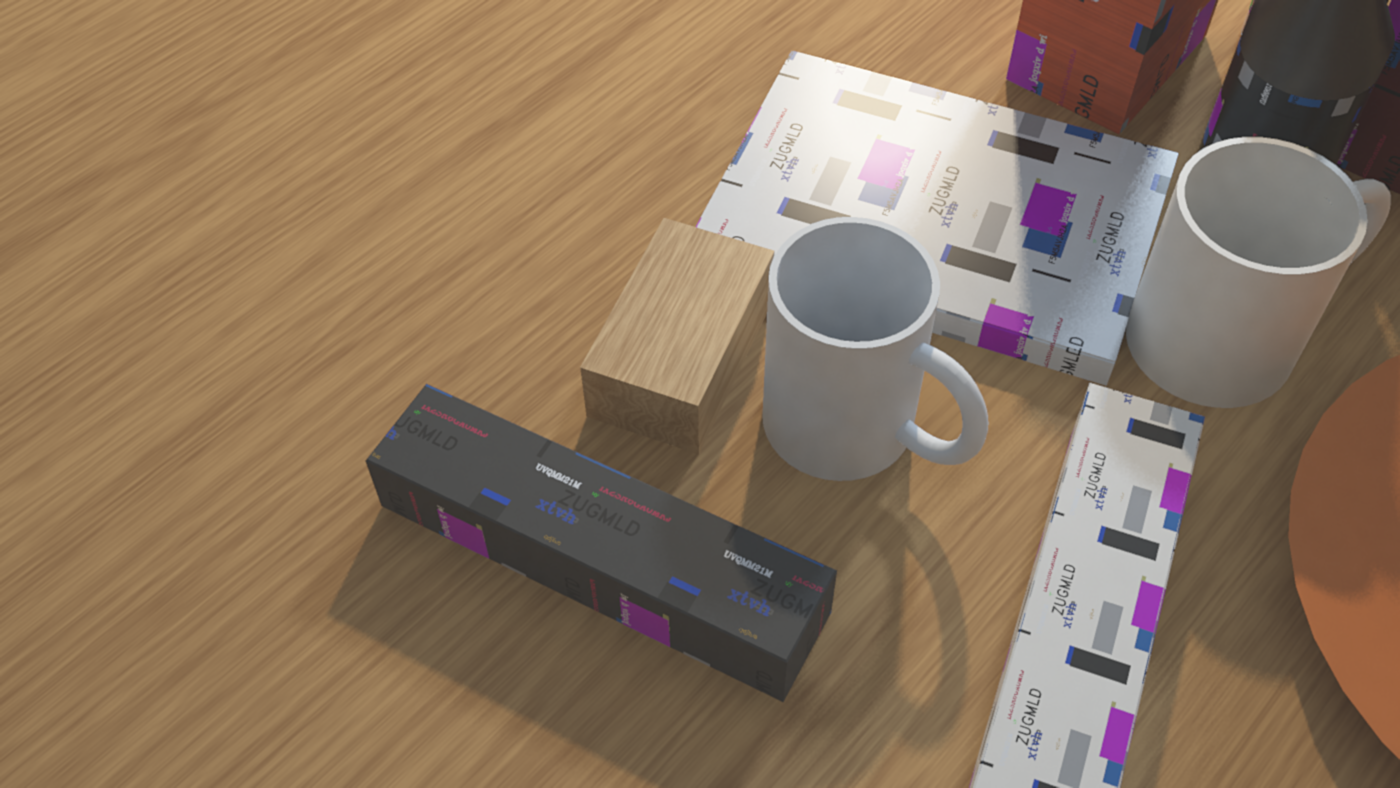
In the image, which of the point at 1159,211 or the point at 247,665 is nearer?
the point at 247,665

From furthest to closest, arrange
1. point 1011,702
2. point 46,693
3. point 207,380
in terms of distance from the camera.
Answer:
point 207,380
point 46,693
point 1011,702

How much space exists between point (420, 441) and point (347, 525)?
0.177 ft

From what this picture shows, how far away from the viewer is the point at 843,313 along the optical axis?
0.637m

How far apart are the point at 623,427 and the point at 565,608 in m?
0.090

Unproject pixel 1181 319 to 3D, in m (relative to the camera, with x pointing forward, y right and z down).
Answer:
(0.620, 0.204, -0.032)

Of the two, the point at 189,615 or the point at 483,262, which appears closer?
the point at 189,615

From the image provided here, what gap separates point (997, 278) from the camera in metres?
0.671

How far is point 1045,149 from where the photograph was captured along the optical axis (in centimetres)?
71.9

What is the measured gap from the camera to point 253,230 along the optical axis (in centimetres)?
71.5

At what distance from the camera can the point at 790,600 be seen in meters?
0.554

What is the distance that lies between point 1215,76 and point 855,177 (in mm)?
217

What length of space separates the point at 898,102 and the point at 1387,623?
335 millimetres

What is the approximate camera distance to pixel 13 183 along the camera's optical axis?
0.735m

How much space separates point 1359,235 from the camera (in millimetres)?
586

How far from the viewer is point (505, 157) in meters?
0.743

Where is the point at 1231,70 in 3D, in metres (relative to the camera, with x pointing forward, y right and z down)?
(0.662, 0.241, -0.146)
